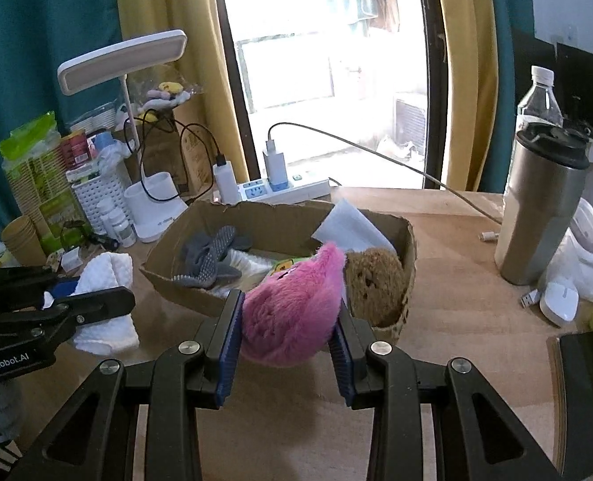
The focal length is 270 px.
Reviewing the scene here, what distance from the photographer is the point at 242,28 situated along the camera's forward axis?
1566 millimetres

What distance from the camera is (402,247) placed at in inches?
10.12

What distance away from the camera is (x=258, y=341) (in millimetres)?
94

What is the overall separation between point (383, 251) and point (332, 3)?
1.733m

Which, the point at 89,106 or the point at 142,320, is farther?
the point at 89,106

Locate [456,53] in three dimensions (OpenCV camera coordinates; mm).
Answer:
(492, -547, 572)

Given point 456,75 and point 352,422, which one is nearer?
point 352,422

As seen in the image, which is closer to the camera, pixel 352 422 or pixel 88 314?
pixel 88 314

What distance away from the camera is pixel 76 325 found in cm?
11.3

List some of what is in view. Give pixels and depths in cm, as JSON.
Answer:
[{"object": "cardboard box", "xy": [410, 240], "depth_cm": 23.4}]

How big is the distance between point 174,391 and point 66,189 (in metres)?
0.505

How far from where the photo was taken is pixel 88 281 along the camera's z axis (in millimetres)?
134

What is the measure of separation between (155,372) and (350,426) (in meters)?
0.172

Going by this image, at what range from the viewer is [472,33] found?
0.504 m

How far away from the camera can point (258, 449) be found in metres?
0.165

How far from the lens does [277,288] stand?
0.094m

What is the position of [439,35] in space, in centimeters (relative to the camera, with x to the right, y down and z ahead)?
(57.1, -77.8, 72.3)

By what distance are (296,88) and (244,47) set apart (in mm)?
546
